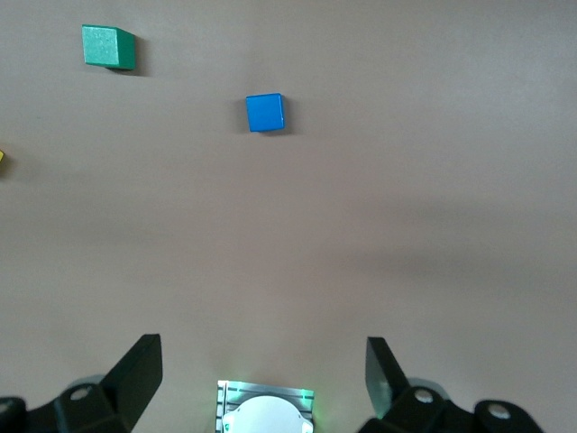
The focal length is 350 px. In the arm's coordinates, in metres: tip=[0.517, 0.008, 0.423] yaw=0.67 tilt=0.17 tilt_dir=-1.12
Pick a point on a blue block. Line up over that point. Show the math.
Blue block: pixel (265, 112)
Where the gripper would land: (290, 182)
Offset right in the picture ~ -0.034 m
Offset up in the picture ~ 0.110 m
Picture right, in the arm's axes = (cos(yaw), sin(yaw)) = (cos(0.67), sin(0.67)) = (0.784, 0.621)
Picture up, in the arm's axes = (-sin(yaw), cos(yaw)) = (-0.621, 0.784)
Move = offset right * picture right + offset up * picture up = -0.034 * (0.784, 0.621) + 0.110 * (-0.621, 0.784) = (-0.095, 0.065) m
Goal = tip + move = (0.517, 0.008) + (-0.095, 0.065) = (0.422, 0.073) m
Length of the move = sqrt((-0.095)**2 + 0.065**2) = 0.115 m
Already lined up (within 0.02 m)? 0.115 >= 0.02, so no
